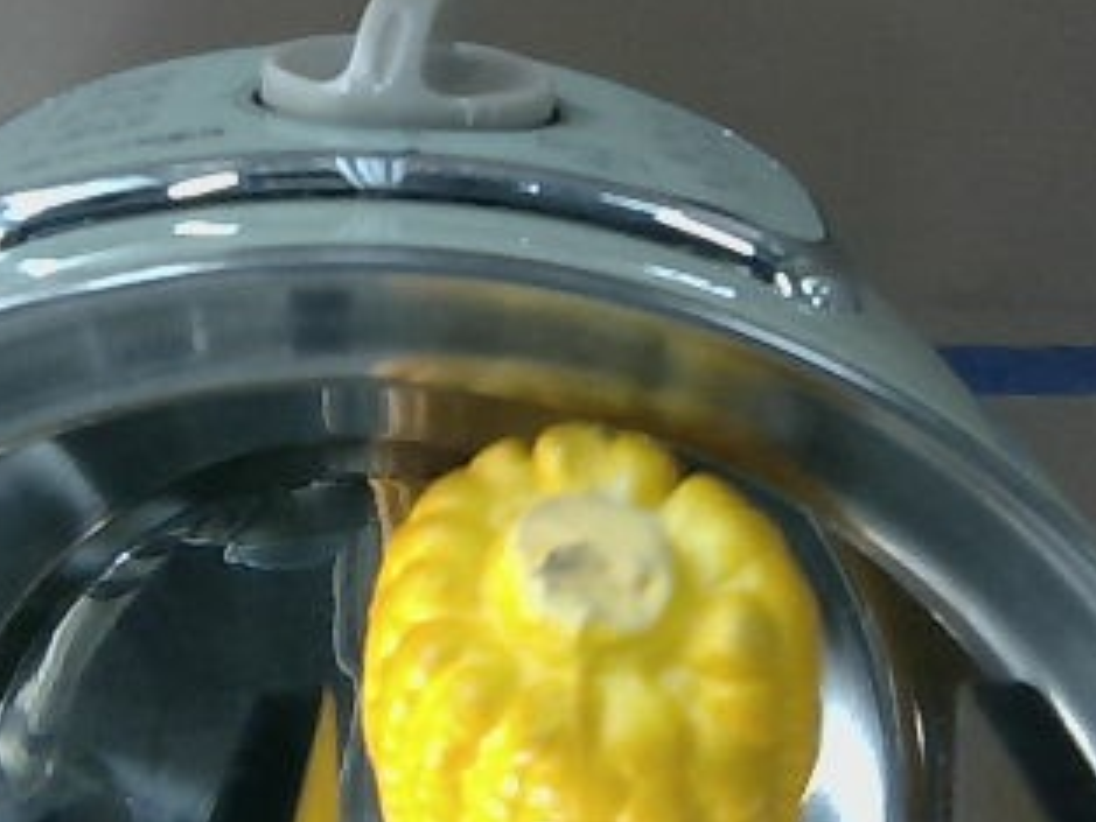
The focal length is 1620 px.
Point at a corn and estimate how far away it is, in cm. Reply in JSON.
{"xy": [593, 645], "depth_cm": 16.5}
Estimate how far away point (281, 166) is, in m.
0.18
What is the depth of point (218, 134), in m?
0.19
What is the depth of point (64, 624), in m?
0.26
